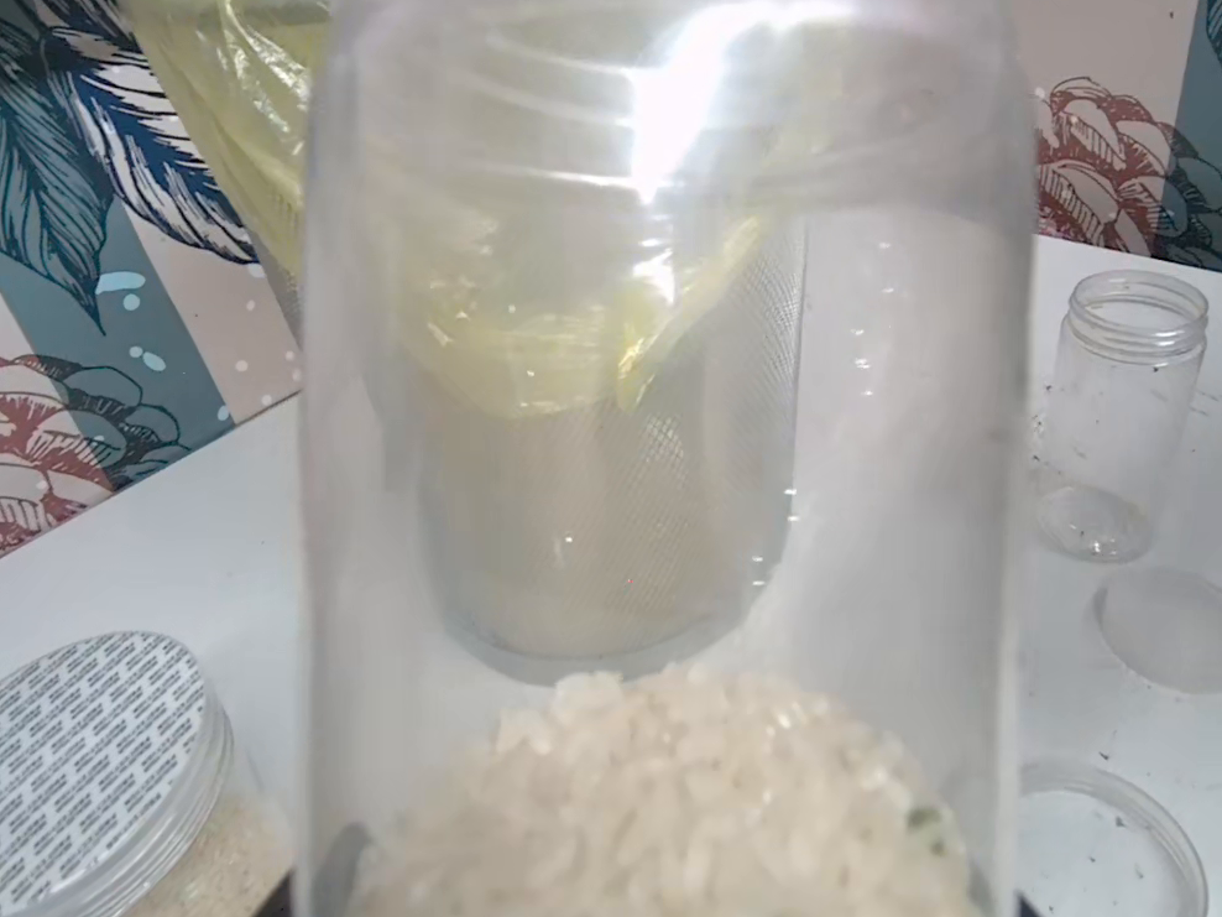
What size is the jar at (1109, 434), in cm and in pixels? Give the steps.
True size ≈ 13.0 cm
Edge pixels: (1079, 555), (1150, 271)
Size in pixels = √((1150 - 1079)² + (555 - 271)²) = 293 px
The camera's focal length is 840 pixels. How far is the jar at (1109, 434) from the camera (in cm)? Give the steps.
Depth = focal length · true size / size in pixels = 840 · 13.0 / 293 = 37.3 cm
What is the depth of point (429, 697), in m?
0.09
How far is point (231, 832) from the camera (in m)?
0.25
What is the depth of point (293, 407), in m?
0.61
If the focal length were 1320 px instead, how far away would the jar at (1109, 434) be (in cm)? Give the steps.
Depth = focal length · true size / size in pixels = 1320 · 13.0 / 293 = 58.6 cm
